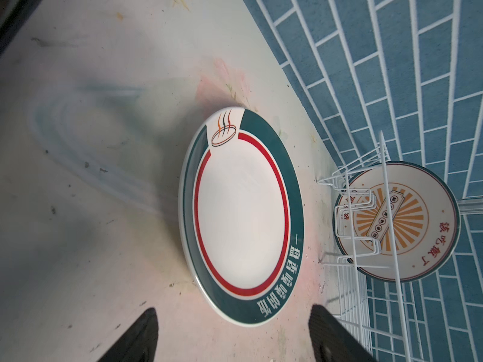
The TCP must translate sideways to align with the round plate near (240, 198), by 0.6 centimeters right.
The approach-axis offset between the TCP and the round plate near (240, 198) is 13.3 centimeters.
